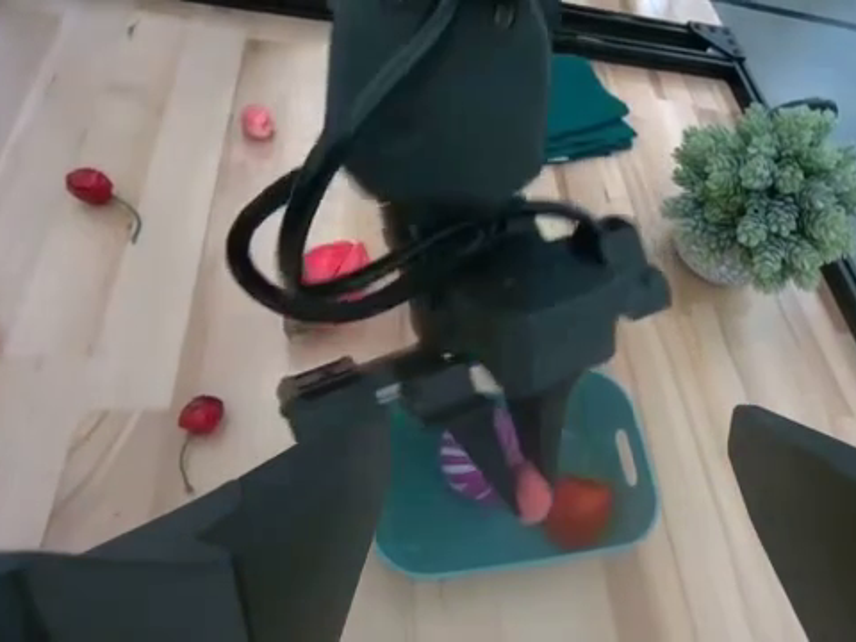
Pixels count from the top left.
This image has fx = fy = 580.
> Suppose you drive the end effector forward by 10 cm. Would you still come up short of the tub at column 416, row 534? Reply YES or NO.
YES
> Could you tell me how far to the left or right the tub at column 416, row 534 is from the fingers in cm? Leave out the unit. Positive means left.
6.6
> What up/down adjustment of the end effector, in its own frame, centers it on the tub at column 416, row 534 in cm? Leave out the unit. Count down as positive.
16.9
